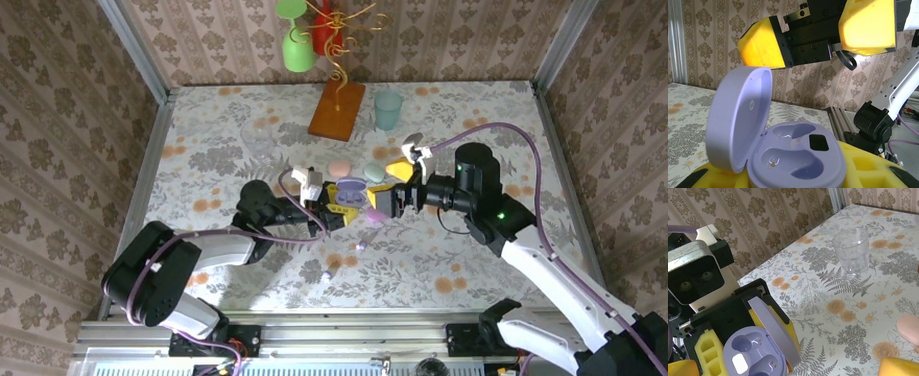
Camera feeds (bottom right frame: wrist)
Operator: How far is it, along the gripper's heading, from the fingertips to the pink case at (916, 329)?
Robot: 205 mm.
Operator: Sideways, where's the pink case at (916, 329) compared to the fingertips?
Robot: Right 215 mm.
